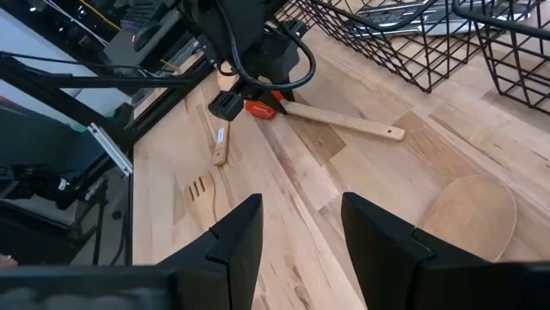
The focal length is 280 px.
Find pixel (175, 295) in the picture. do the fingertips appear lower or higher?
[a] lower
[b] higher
[b] higher

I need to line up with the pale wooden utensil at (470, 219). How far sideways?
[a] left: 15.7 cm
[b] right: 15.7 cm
[b] right: 15.7 cm

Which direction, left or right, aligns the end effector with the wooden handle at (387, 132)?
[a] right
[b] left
[a] right

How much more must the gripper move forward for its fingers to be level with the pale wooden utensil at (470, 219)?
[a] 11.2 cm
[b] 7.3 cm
[a] 11.2 cm

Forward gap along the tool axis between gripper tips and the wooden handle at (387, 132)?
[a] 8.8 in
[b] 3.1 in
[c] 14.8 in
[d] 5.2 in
[a] 8.8 in

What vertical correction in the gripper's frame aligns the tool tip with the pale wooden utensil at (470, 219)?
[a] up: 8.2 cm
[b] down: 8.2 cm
[b] down: 8.2 cm

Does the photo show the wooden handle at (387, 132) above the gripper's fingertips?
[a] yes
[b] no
[a] yes

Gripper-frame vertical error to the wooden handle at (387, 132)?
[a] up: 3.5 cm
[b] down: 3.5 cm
[b] down: 3.5 cm

